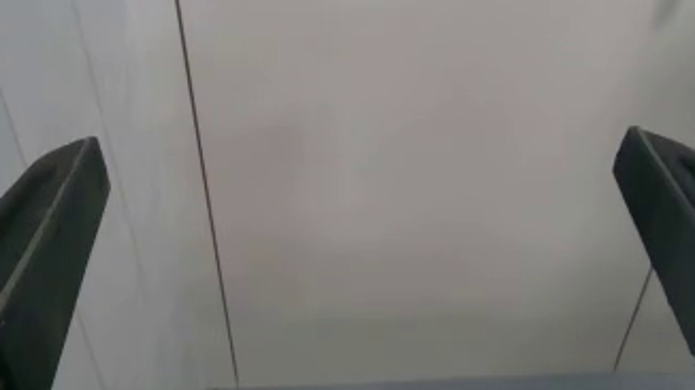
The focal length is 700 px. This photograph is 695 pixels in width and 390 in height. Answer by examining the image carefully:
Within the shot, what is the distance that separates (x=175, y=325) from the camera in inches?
22.52

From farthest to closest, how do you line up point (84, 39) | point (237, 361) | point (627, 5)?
1. point (237, 361)
2. point (627, 5)
3. point (84, 39)

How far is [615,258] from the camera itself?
0.64m

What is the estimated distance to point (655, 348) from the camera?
2.458 feet

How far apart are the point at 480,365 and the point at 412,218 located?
23.0cm

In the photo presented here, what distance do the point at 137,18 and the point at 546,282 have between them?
0.43 meters

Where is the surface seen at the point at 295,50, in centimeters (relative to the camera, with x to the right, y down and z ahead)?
(-3.7, -10.0, 47.2)

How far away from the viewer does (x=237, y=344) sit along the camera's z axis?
673mm

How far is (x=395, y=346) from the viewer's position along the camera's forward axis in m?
0.70

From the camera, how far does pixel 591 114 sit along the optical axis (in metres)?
0.53

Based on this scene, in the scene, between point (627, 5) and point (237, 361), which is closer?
point (627, 5)

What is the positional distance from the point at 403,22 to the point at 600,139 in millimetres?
194

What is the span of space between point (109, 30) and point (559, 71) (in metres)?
0.31

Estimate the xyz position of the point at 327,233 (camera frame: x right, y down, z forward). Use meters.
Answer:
(-0.019, 0.032, 0.586)

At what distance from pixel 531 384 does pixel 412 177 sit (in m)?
0.38

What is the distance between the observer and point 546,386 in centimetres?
81.3

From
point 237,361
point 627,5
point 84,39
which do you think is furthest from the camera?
point 237,361

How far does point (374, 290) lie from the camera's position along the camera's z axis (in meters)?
0.64

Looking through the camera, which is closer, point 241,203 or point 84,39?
point 84,39

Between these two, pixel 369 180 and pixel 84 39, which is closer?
pixel 84 39

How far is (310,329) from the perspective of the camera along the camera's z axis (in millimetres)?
667

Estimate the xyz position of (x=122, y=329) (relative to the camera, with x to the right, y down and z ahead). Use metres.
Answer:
(-0.142, 0.084, 0.429)

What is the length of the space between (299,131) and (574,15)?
8.23 inches
